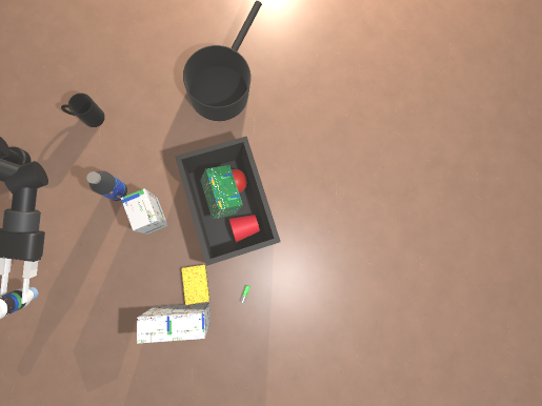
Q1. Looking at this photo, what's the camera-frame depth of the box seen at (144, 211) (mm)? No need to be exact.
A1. 935 mm.

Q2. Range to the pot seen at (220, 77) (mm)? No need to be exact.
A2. 1172 mm.

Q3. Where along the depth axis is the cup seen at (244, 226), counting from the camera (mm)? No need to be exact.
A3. 1044 mm.

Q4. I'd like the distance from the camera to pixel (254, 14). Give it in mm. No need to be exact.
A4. 1072 mm.

